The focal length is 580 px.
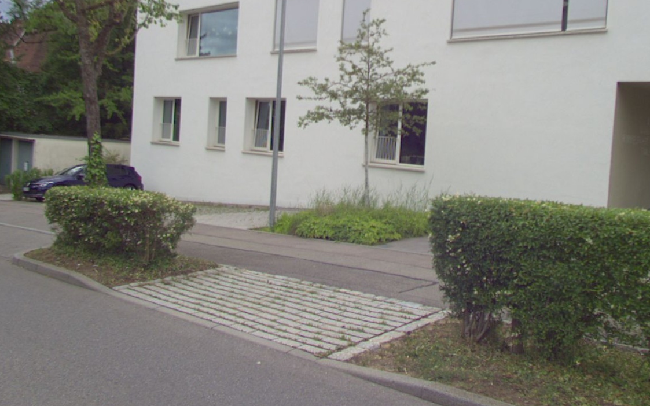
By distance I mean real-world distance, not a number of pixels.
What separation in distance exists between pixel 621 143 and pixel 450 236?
4645 millimetres

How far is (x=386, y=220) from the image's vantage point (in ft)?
37.5

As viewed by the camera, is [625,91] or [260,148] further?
[260,148]

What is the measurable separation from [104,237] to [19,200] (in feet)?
53.2

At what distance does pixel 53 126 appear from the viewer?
106 feet

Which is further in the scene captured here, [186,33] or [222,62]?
[186,33]

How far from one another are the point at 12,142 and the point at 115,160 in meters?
4.99

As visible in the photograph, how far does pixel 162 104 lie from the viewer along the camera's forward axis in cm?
2456

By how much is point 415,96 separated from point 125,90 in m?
23.3

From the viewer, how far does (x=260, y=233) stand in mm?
12060

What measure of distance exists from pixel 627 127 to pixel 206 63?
1479 cm

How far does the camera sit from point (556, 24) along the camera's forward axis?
12.7 m

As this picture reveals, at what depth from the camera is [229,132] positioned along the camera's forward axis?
2079 cm

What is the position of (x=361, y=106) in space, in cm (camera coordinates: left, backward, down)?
(-91, -1414, -232)

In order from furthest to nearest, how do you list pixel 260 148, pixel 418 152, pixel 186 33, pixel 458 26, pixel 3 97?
pixel 3 97 > pixel 186 33 > pixel 260 148 > pixel 418 152 > pixel 458 26

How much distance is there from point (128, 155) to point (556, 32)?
2318 centimetres

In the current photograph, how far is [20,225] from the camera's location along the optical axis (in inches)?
554

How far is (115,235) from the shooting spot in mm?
7922

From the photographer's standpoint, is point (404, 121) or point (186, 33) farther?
point (186, 33)

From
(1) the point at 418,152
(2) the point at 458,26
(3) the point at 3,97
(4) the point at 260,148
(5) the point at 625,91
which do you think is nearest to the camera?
(5) the point at 625,91

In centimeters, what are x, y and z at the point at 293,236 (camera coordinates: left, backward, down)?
(63, -1168, 63)

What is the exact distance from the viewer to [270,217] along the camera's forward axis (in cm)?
1547

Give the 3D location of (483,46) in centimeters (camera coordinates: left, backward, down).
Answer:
(-391, -1389, -375)
